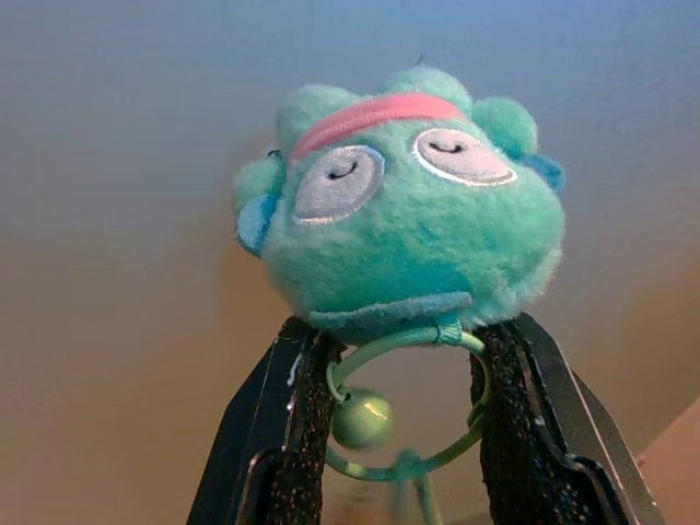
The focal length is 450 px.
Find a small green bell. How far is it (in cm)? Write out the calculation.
Location: (361, 421)
Opposite edges: (352, 450), (372, 391)
Size in the image = sqrt((372 - 352)**2 + (450 - 391)**2) = 62 px
Physical size ~ 1.3 cm
Distance from the camera = focal length * physical size / size in the image = 450 * 1.3 / 62 = 9.4 cm
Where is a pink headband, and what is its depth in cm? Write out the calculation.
Location: (373, 113)
Opposite edges: (300, 137), (447, 102)
Size in the image = sqrt((447 - 300)**2 + (137 - 102)**2) = 151 px
Physical size ~ 3.8 cm
Distance from the camera = focal length * physical size / size in the image = 450 * 3.8 / 151 = 11.3 cm
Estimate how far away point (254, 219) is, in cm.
10.2
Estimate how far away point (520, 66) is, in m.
0.188
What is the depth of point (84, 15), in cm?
15.0
